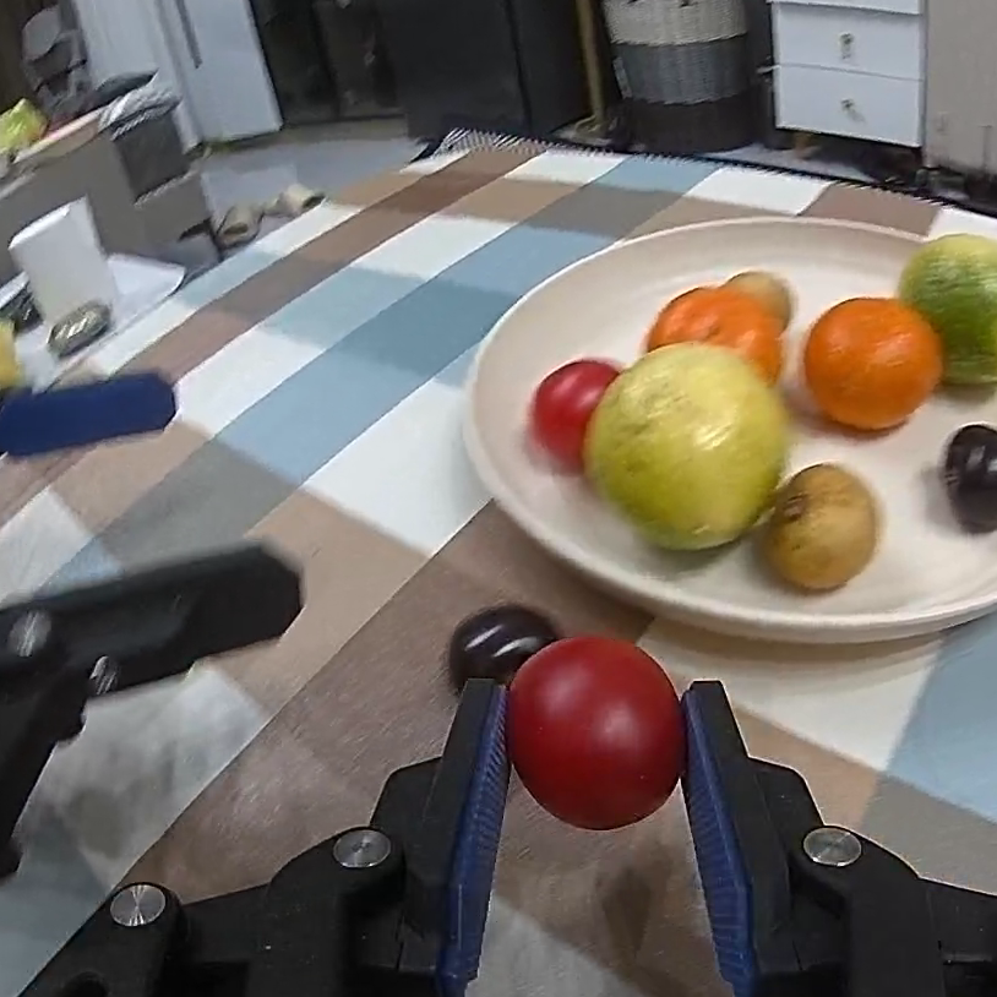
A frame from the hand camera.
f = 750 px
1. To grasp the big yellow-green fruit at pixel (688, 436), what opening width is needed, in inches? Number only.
1.9
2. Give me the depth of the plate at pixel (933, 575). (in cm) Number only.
18.8
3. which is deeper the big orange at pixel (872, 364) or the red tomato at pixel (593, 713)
big orange
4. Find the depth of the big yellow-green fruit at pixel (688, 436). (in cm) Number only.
17.1
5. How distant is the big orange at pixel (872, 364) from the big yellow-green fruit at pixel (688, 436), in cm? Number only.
7.6
